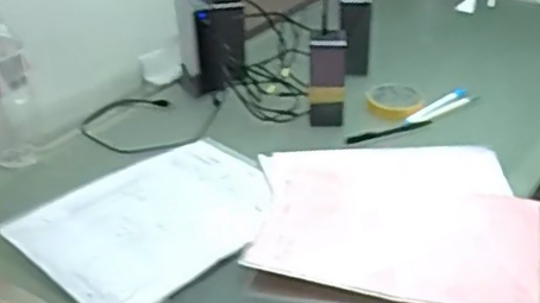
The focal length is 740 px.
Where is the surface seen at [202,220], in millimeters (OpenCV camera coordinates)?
(-76, 79, 853)

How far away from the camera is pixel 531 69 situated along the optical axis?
144.7cm

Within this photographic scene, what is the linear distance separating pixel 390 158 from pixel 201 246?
0.274m

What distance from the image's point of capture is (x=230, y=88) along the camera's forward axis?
1.108 meters

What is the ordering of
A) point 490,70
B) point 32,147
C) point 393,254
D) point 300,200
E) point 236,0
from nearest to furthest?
point 393,254 → point 300,200 → point 32,147 → point 236,0 → point 490,70

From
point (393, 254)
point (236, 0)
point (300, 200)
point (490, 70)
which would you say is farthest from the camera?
point (490, 70)

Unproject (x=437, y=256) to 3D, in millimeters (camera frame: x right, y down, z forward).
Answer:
(173, 109, 754)

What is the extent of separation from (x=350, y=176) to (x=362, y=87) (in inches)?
10.49

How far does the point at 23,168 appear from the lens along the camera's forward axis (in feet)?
3.228

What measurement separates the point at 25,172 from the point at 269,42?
518mm

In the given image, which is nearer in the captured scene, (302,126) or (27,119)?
(27,119)

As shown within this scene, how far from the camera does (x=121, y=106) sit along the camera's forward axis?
1114 millimetres

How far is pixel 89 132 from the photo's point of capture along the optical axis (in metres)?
1.070

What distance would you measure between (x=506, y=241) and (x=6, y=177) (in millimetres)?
617

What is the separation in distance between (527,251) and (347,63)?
519mm

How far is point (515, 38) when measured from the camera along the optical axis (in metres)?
1.463

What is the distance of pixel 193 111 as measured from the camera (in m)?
1.109

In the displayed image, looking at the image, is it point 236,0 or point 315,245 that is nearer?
point 315,245

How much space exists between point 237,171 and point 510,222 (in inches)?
13.74

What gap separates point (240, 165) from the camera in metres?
0.966

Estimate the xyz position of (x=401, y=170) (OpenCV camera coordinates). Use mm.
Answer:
(162, 23, 900)

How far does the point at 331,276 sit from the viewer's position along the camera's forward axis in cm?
75.4

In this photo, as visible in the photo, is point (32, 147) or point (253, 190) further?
point (32, 147)
